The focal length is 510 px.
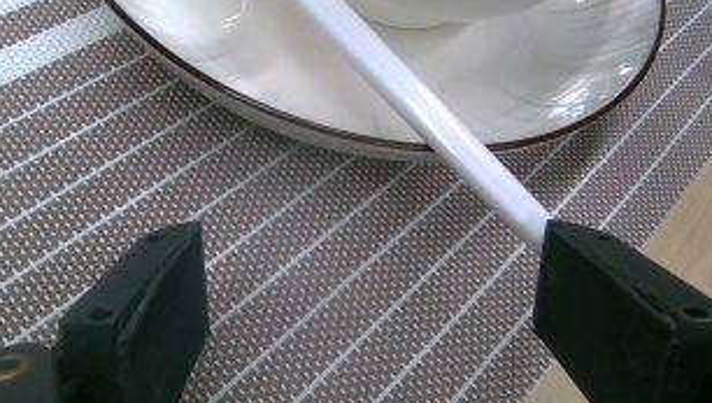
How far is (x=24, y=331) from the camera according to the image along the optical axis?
0.105 metres

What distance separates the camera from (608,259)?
0.082 meters

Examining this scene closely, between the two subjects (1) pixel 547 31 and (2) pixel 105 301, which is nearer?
(2) pixel 105 301

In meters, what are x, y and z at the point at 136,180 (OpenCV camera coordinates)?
(-0.057, -0.005, 0.128)

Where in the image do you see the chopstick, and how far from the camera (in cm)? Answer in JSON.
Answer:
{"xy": [389, 82], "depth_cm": 9.8}

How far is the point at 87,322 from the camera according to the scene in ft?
0.198

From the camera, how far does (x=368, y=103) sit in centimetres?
14.7

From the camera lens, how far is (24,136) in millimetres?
126

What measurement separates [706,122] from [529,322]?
4.53 inches

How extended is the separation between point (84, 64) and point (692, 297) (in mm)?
151

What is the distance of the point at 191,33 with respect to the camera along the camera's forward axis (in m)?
0.142

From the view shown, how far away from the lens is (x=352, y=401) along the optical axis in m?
0.115

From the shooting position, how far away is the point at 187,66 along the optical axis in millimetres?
108

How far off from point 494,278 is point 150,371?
0.098 m

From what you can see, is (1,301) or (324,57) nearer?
(1,301)

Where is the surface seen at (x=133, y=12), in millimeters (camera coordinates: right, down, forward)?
(-55, -46, 122)

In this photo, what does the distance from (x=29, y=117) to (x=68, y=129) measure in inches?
0.42

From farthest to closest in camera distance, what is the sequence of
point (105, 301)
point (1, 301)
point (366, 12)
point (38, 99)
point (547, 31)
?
point (547, 31) > point (366, 12) > point (38, 99) > point (1, 301) > point (105, 301)
